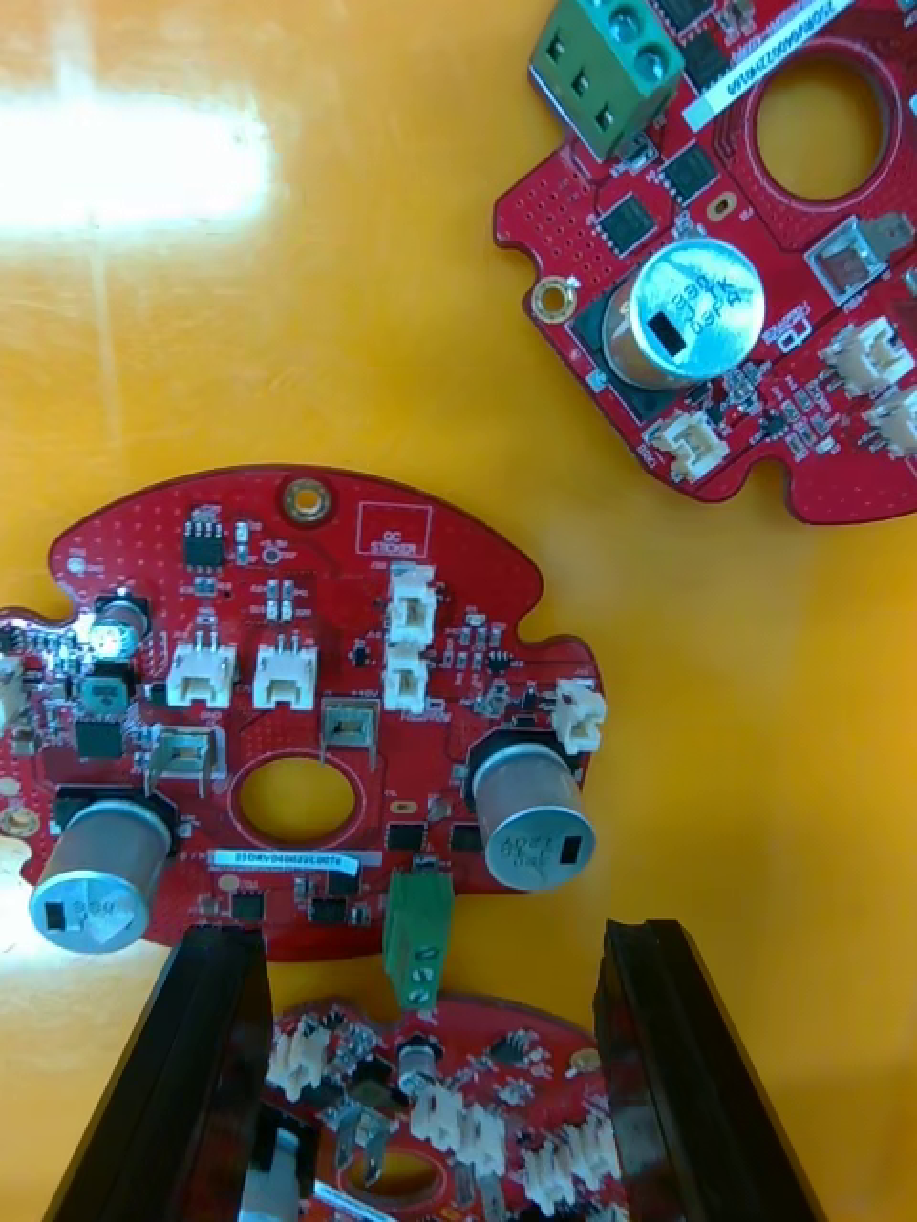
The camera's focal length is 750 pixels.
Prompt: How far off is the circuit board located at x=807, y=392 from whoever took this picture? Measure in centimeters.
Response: 10.3 centimeters

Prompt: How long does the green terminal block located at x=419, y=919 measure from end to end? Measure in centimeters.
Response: 2.1 centimeters

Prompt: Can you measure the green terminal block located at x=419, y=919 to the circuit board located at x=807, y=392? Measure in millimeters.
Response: 99 millimeters

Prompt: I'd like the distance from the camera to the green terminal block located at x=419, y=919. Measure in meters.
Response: 0.121 meters

